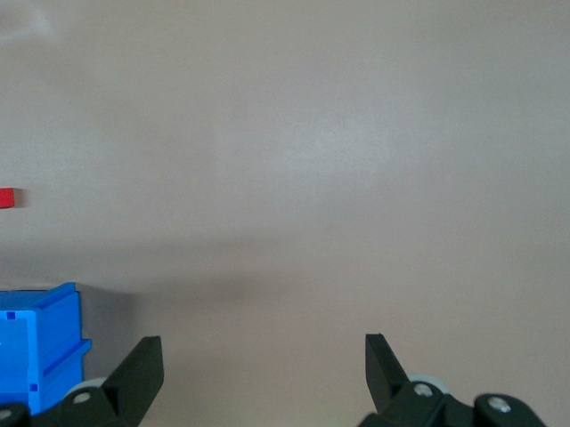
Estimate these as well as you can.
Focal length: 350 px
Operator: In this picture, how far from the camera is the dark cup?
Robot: There isn't a dark cup in this view.
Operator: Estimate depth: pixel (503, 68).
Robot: About 640 millimeters.
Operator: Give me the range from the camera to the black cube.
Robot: I'd need a view that shows the black cube, and this one doesn't.
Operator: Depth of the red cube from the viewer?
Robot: About 634 millimeters.
